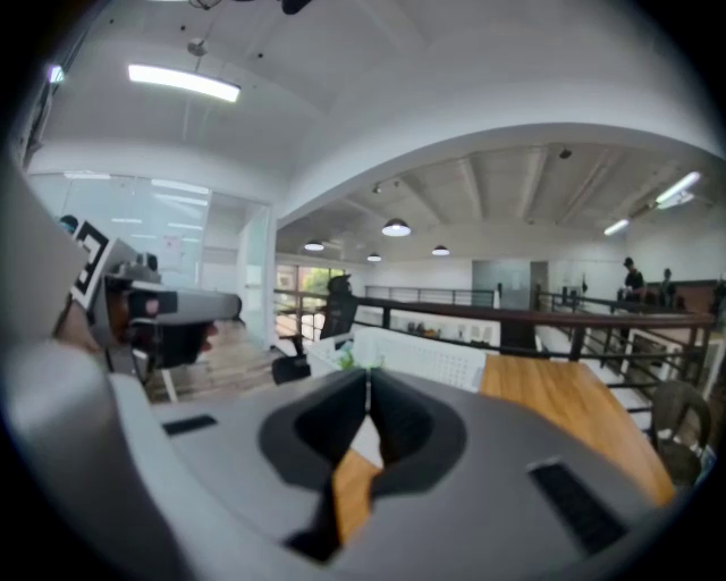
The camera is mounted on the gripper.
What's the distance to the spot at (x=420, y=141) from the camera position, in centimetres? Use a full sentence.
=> The depth of the spot at (x=420, y=141) is 105.1 centimetres.
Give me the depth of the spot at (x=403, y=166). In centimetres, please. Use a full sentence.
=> In camera coordinates, the spot at (x=403, y=166) has a depth of 128.3 centimetres.
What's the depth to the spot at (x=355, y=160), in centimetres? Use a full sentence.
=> Relative to the camera, the spot at (x=355, y=160) sits at a depth of 149.4 centimetres.
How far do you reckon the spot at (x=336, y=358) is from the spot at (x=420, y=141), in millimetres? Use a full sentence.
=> In the real scene, the spot at (x=336, y=358) and the spot at (x=420, y=141) are separated by 1533 millimetres, point to point.
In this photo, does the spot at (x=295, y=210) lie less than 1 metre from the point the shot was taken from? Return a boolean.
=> false
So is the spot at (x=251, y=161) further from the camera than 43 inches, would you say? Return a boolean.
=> true
